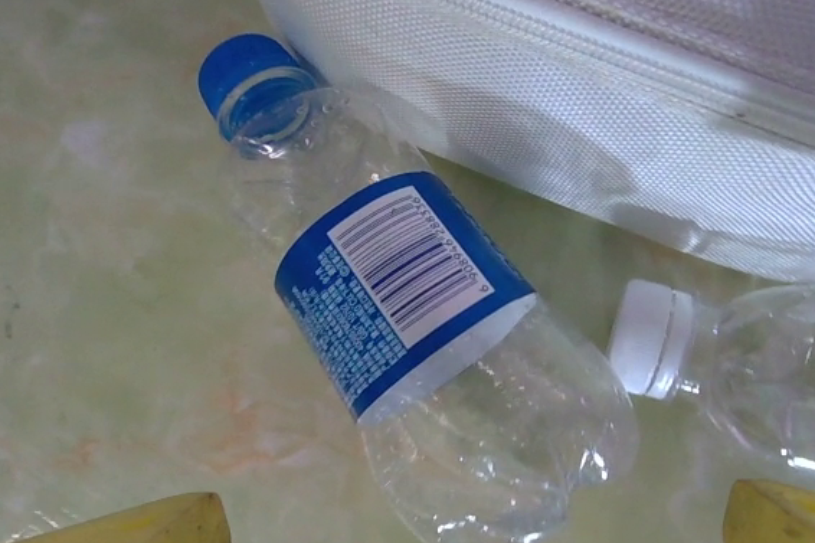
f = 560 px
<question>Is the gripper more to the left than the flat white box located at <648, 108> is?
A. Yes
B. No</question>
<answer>A. Yes</answer>
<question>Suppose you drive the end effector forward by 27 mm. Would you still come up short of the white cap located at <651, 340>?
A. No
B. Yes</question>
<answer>B. Yes</answer>
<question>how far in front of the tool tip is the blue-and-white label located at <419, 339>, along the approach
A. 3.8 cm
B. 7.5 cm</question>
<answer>A. 3.8 cm</answer>
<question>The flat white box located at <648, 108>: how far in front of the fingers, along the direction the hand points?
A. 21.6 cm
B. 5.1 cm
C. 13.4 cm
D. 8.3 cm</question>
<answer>B. 5.1 cm</answer>
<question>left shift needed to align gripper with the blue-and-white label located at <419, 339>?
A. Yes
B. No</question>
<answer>A. Yes</answer>
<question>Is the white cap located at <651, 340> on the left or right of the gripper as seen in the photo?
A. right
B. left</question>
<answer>A. right</answer>
